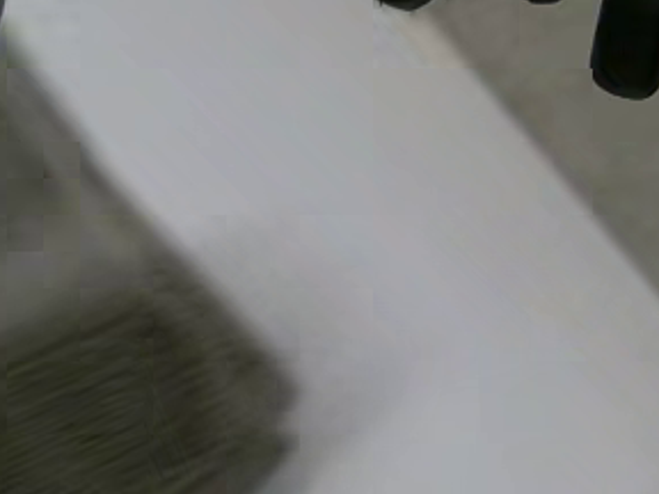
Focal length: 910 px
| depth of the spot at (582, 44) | 62.0 cm. |
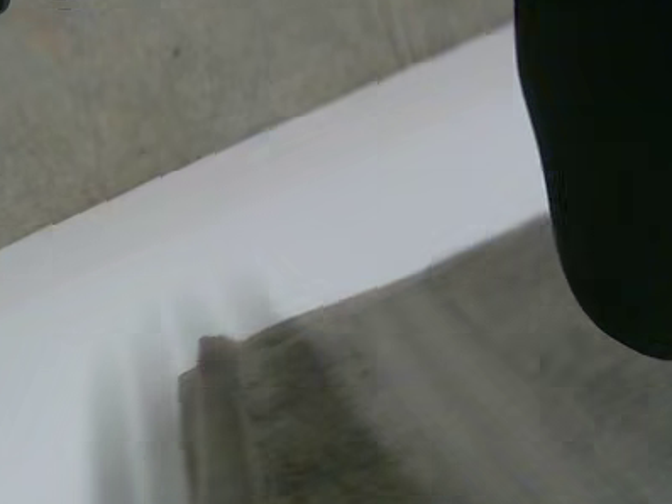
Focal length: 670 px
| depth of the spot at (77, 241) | 52.8 cm. |
